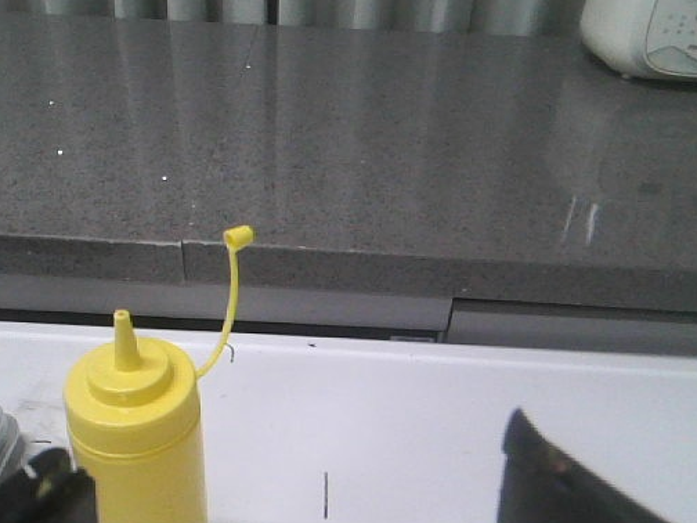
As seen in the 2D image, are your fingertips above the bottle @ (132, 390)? no
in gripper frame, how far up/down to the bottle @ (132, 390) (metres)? 0.067 m down
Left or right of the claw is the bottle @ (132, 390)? left
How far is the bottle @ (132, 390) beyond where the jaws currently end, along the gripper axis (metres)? approx. 0.165 m
